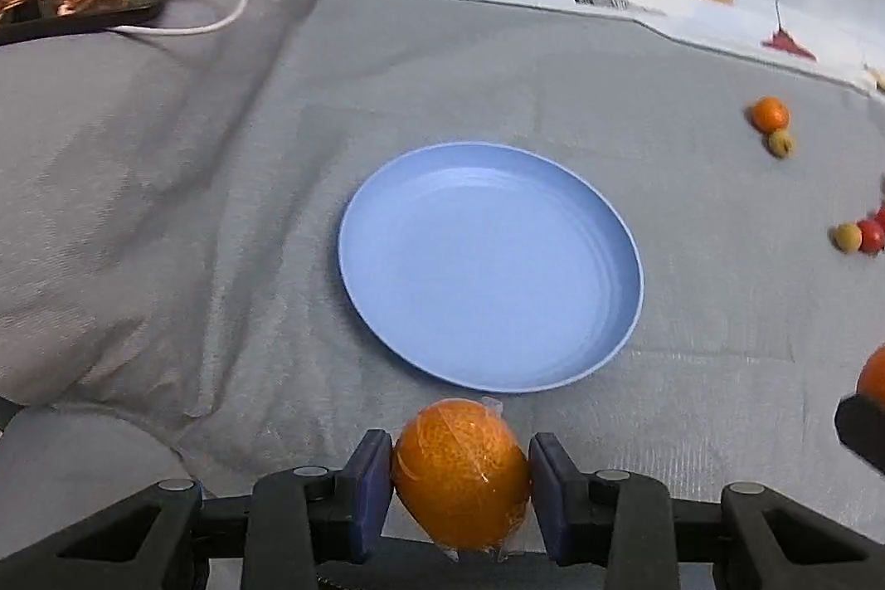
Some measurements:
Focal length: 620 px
- If someone named the wrong side of the orange at pixel (461, 466) for the yellow-green fruit at pixel (848, 238) from the camera's view, which side would a correction say: left or right?
A: right
B: left
- A
- Cutting the photo along a vertical line between the orange at pixel (461, 466) and the yellow-green fruit at pixel (848, 238), which half, right or left, would the yellow-green fruit at pixel (848, 238) end up in?
A: left
B: right
- B
